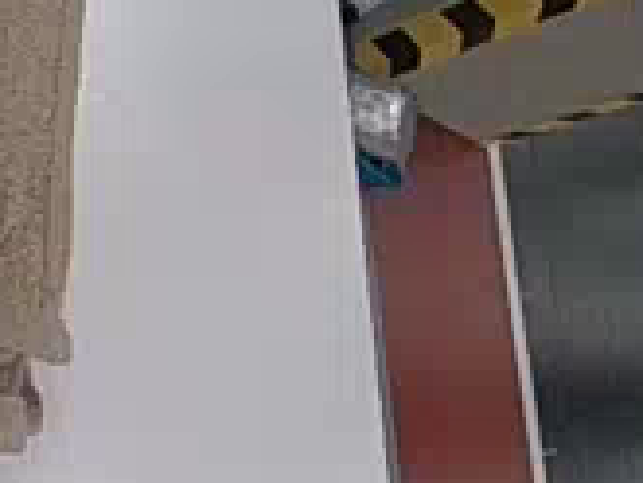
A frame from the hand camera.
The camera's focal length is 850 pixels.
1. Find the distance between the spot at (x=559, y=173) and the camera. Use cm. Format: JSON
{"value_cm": 373.4}
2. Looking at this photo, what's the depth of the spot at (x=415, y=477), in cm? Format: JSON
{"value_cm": 221.3}
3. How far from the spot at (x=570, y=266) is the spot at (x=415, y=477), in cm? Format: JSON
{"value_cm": 165.0}
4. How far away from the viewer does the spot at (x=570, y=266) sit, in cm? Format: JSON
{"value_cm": 360.4}
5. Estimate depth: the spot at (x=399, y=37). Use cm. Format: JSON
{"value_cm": 223.4}
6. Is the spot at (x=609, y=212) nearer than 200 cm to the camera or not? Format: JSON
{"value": false}
